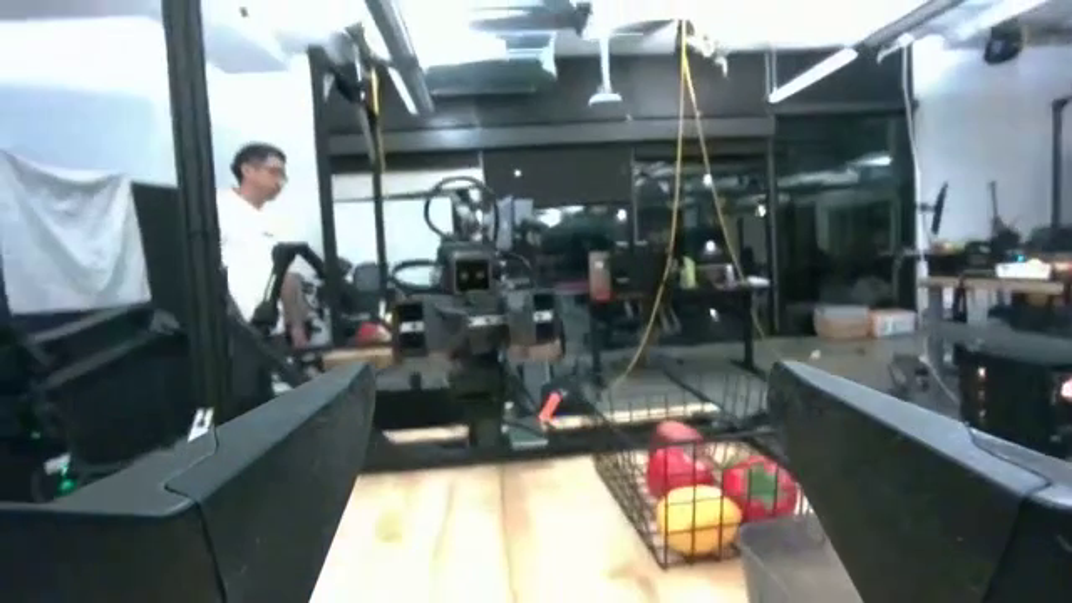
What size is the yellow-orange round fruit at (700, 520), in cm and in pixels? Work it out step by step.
Physical size ≈ 7.5 cm
Opposite edges: (657, 520), (741, 520)
Size in the image = 741 - 657 = 84 px
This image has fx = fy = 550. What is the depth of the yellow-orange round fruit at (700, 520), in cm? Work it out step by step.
Distance from the camera = focal length × physical size / size in the image = 550 × 7.5 / 84 = 49.1 cm
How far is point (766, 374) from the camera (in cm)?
432.9
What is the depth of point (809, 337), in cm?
507.9
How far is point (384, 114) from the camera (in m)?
4.515
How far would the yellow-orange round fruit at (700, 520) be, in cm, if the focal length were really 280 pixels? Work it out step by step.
Distance from the camera = focal length × physical size / size in the image = 280 × 7.5 / 84 = 25.0 cm
